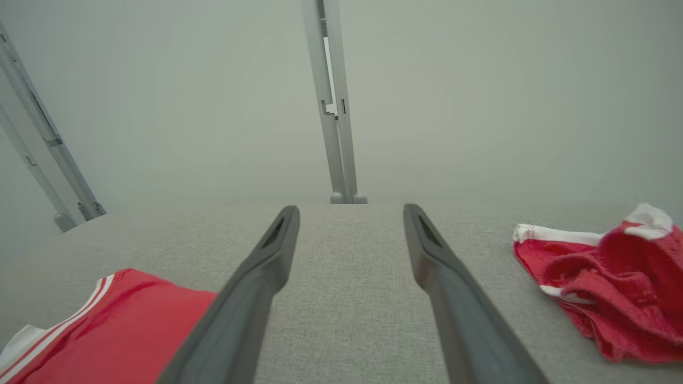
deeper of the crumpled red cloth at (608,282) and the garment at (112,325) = The garment.
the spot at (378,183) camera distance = 28.7 inches.
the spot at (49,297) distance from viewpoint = 12.6 inches.
